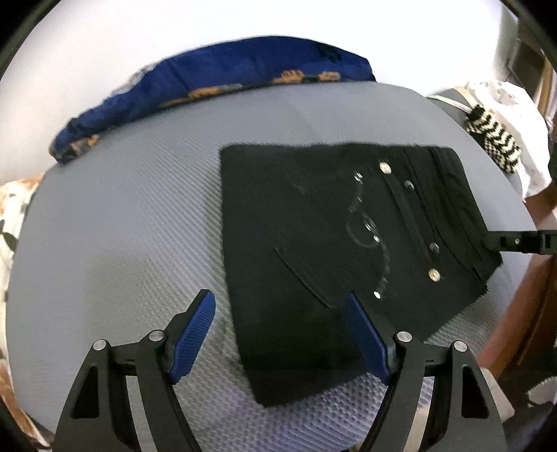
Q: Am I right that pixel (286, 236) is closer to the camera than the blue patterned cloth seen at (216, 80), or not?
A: yes
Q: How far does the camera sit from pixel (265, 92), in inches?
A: approximately 14.5 in
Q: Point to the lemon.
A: no lemon in this image
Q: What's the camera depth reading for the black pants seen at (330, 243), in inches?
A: approximately 6.2 in
